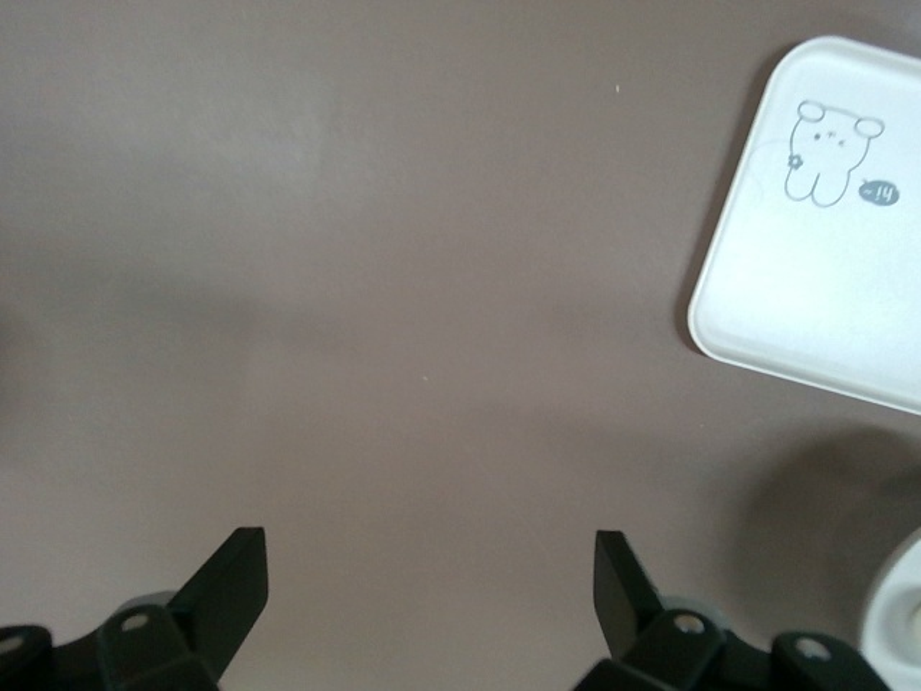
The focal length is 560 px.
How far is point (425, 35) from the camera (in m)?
0.373
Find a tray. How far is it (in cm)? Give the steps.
Position in the image: (808, 295)
Edges: (799, 380), (888, 52)
Apparent size = √((888 − 799)² + (380 − 52)²) = 340 px
Actual size ≈ 22.3 cm
Depth = focal length × actual size ÷ apparent size = 560 × 22.3 ÷ 340 = 36.7 cm
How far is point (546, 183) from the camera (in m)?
0.390
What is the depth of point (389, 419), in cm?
43.1
